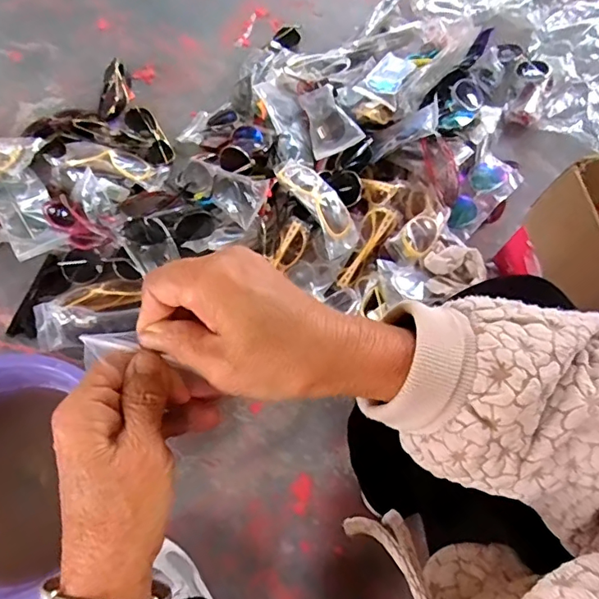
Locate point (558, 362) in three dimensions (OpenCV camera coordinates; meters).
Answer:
(0.121, 0.029, 0.234)

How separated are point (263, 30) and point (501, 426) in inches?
38.63

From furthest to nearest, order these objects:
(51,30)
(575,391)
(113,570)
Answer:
(51,30), (575,391), (113,570)

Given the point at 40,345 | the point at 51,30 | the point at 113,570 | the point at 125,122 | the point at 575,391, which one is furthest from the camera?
the point at 51,30

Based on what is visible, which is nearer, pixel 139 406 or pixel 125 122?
pixel 139 406

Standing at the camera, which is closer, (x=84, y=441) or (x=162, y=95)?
(x=84, y=441)

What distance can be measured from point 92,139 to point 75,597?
801 millimetres

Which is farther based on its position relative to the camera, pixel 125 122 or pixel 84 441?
pixel 125 122

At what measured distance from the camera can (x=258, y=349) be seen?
22.6cm

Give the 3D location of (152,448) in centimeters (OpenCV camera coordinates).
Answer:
(-6.8, 6.9, 23.0)

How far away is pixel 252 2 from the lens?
3.409 ft

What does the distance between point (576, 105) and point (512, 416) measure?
0.933 m

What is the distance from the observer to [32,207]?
2.639 ft

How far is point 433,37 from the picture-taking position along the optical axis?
3.049 ft

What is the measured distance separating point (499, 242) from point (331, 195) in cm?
31.2

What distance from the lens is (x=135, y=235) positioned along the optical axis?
0.761 meters

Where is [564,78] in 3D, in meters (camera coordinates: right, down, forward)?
(0.510, -0.425, 0.960)

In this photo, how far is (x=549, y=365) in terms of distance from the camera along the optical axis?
0.232 metres

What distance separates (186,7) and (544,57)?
73.3cm

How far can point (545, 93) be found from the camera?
0.980 metres

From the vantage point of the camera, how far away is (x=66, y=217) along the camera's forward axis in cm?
81.5

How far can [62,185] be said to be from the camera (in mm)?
850

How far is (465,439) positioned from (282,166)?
63.6 cm
